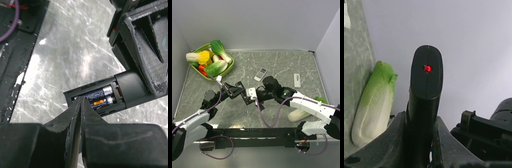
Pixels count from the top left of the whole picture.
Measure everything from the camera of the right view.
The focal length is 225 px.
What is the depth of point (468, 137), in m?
0.22
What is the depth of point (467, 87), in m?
0.80
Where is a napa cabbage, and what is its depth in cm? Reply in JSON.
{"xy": [372, 105], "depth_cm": 53.3}
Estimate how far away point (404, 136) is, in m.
0.11
